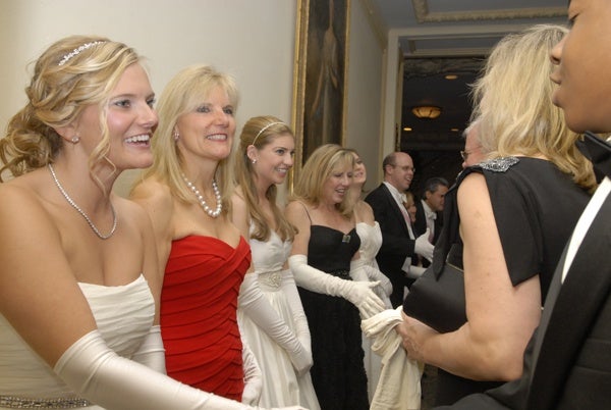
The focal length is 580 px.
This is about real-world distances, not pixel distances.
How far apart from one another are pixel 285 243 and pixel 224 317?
1020mm

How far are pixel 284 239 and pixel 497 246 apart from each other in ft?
6.59

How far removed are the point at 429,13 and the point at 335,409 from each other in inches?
249

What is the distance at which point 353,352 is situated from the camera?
3.60 m

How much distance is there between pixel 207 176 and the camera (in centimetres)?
250

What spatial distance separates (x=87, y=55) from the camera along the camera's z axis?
1.55 meters

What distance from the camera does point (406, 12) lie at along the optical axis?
8.04m

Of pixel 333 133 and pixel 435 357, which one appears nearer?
pixel 435 357

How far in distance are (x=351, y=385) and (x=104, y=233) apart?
2268 mm

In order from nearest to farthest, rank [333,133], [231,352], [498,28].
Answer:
1. [231,352]
2. [333,133]
3. [498,28]

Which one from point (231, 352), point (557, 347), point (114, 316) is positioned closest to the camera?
point (557, 347)

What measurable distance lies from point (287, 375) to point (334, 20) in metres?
3.65

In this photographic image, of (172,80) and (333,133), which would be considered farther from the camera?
(333,133)

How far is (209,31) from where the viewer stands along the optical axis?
10.2ft

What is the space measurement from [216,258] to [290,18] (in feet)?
9.12

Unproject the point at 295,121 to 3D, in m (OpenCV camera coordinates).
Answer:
(-0.07, -0.63, 4.44)

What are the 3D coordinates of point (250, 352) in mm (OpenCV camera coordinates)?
(-231, 612, 2420)

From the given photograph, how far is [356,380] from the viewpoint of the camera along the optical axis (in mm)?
3518

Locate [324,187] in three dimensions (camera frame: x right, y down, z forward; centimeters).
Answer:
(13, -13, 416)

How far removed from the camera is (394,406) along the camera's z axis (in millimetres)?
1903

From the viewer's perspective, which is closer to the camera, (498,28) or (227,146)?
(227,146)

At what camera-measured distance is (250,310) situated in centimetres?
267

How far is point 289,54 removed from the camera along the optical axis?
175 inches
